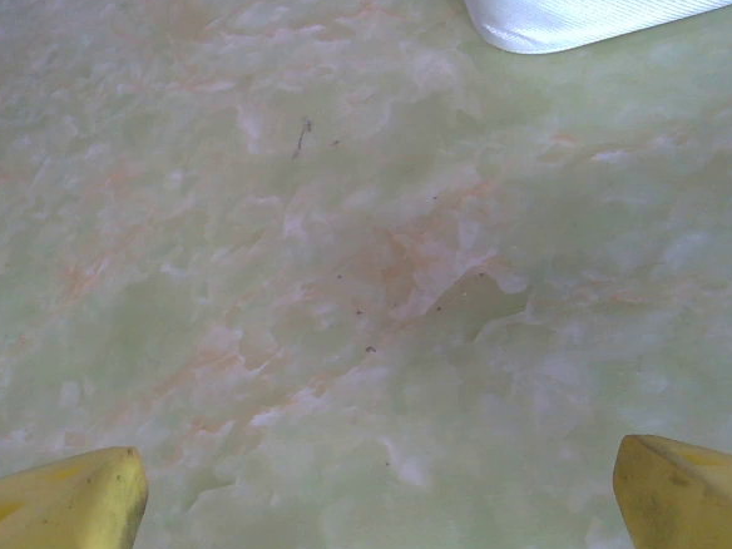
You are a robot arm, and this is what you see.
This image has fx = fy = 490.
Of point (637, 88) and point (475, 496), nearest the camera position is point (475, 496).
The real-world distance between point (266, 430) and point (439, 534) is approximately 0.091 meters.
Point (356, 473) appears at a camera distance of 0.213 meters.
Measured from the camera, point (186, 98) is 0.330 meters away.
Seen from the camera, point (266, 430) lies at a depth of 0.232 meters.
The depth of point (439, 534) minus the depth of point (696, 474) comes out to 0.123 meters.
A string stretched from point (696, 474) to point (475, 496) would measure 0.138 meters.
